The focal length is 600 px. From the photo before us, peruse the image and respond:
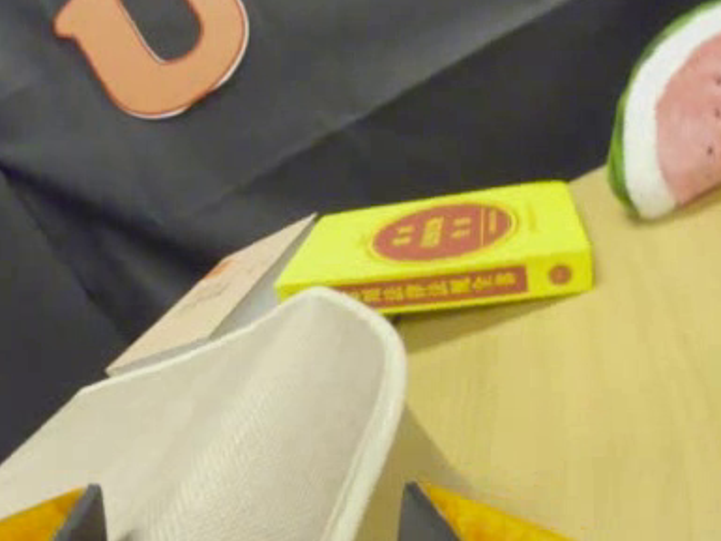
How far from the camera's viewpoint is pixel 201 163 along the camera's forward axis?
2.986 feet

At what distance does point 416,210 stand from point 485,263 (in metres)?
0.143

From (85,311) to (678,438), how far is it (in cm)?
102.4

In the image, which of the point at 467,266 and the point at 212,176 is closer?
the point at 467,266

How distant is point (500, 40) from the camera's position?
2.358 feet

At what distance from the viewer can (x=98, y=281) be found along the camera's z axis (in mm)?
1058

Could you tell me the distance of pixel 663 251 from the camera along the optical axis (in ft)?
1.472

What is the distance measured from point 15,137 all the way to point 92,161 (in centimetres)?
17.5

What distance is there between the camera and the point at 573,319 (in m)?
0.446

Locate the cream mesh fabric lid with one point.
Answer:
[233, 515]

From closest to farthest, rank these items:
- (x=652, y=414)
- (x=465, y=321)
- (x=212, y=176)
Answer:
(x=652, y=414), (x=465, y=321), (x=212, y=176)

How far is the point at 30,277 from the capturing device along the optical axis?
0.983 m

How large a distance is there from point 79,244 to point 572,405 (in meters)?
0.951

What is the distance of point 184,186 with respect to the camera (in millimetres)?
935

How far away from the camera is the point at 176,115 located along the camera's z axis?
0.883 metres

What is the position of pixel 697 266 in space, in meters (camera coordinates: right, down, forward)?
(0.255, 0.002, 0.402)

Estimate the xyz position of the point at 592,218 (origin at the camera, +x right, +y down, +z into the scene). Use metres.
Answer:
(0.238, -0.056, 0.582)

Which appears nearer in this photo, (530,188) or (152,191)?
(530,188)
